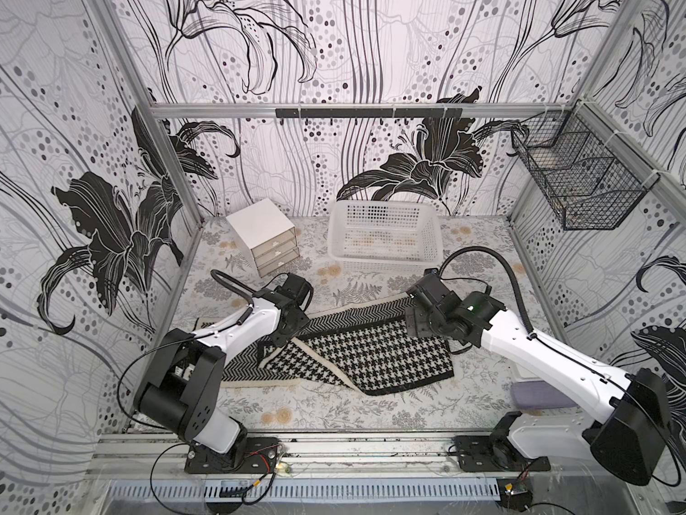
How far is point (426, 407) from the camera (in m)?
0.819
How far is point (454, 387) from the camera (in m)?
0.850
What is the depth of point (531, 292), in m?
1.026
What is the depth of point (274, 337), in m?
0.810
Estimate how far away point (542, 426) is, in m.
0.579
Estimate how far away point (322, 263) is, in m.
1.110
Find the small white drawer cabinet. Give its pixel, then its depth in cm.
(270, 240), 99.8 cm
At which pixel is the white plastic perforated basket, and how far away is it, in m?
(365, 236), 1.168 m
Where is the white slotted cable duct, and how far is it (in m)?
(467, 488), 0.712 m
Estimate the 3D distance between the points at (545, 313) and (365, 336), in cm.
55.1
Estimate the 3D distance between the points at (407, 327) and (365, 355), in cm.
19.2
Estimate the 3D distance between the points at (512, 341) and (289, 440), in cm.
56.8
